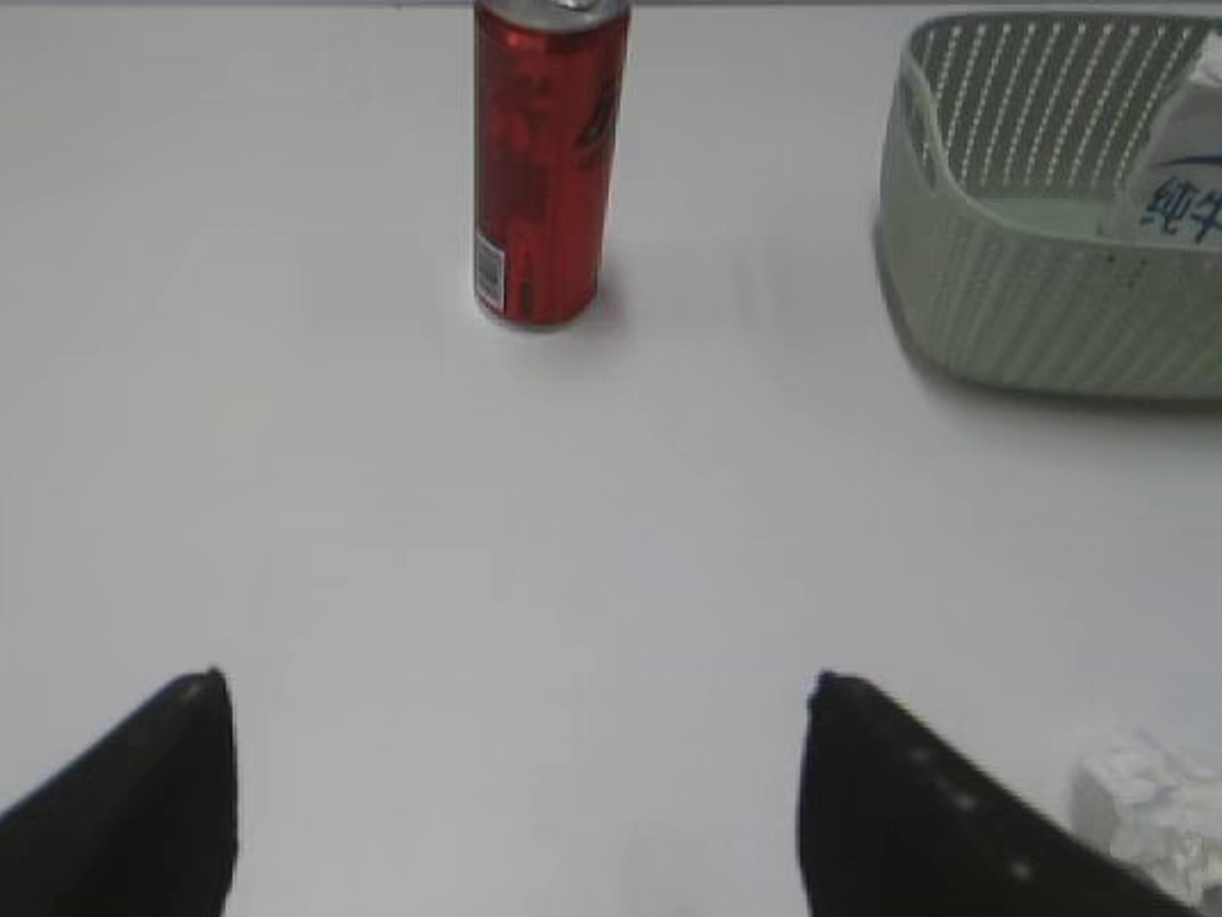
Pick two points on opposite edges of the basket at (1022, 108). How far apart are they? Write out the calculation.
Real size ≈ 17.1 cm
Edges: (1049, 14), (1049, 391)
Apparent size = 391 - 14 = 377 px
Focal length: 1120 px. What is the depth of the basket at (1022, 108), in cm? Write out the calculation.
Depth = focal length × real size / apparent size = 1120 × 17.1 / 377 = 50.8 cm
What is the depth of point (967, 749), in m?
0.383
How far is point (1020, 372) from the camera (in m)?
0.458
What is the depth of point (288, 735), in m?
0.386
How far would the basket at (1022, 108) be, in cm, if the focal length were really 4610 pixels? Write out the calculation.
Depth = focal length × real size / apparent size = 4610 × 17.1 / 377 = 209.1 cm
